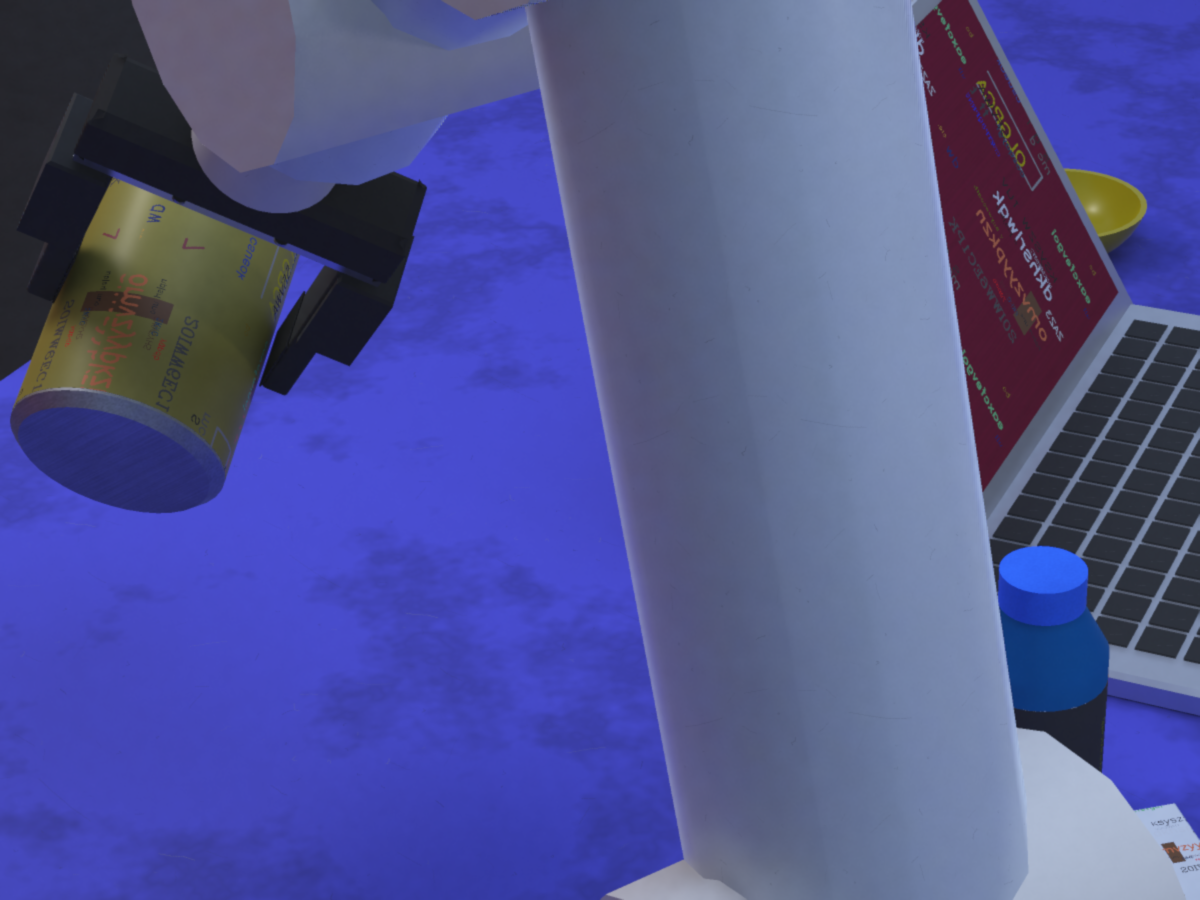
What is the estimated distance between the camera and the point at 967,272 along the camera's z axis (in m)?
1.185

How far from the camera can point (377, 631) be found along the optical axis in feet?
3.631

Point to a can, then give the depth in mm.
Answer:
[151, 354], 898 mm

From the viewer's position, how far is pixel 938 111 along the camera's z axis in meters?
1.205

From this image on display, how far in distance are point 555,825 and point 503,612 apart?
0.467ft

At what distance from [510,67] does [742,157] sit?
0.179 metres

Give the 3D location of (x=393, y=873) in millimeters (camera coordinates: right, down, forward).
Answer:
(-73, 150, 973)

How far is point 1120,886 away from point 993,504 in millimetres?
520

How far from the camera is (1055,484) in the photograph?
3.807ft

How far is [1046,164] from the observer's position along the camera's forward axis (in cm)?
127.3

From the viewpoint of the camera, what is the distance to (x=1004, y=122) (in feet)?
4.106

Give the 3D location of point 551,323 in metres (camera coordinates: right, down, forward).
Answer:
(-0.023, -0.061, 1.334)

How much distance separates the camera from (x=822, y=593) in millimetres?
587

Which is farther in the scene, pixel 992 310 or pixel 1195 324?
pixel 1195 324

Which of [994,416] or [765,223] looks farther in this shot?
[994,416]

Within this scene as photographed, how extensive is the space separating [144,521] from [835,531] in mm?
653

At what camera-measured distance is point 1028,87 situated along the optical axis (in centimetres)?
156.3
